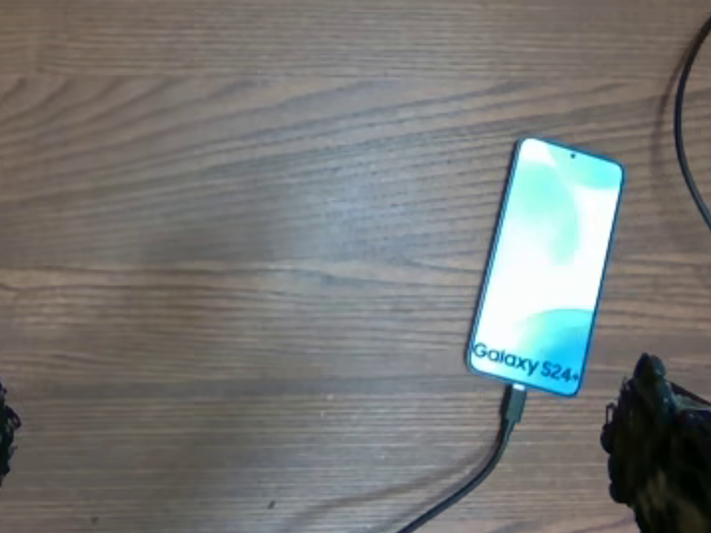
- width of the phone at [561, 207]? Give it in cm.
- 7.6 centimeters.
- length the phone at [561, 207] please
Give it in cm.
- 15.6 centimeters.
